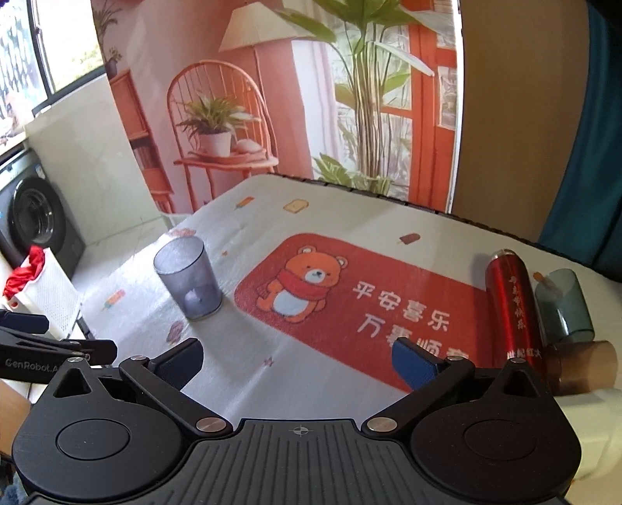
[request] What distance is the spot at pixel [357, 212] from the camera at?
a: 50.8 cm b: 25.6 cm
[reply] a
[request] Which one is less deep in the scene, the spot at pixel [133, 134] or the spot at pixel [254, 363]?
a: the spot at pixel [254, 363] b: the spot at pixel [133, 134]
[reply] a
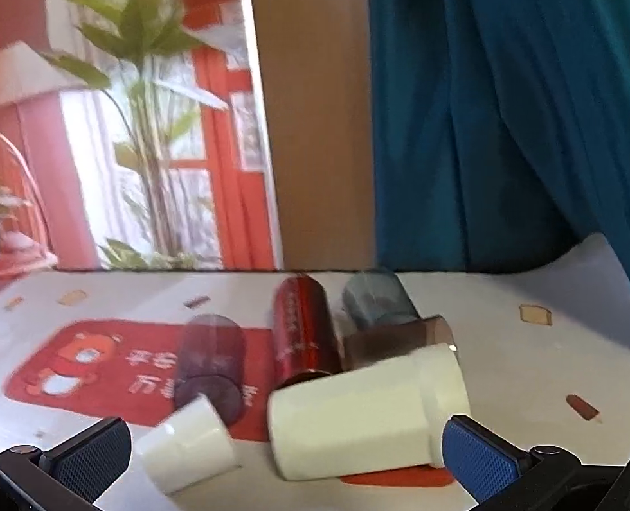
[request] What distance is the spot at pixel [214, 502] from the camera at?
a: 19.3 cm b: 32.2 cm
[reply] b
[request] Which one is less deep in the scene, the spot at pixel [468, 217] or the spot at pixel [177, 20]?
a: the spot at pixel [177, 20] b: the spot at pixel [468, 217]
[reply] b
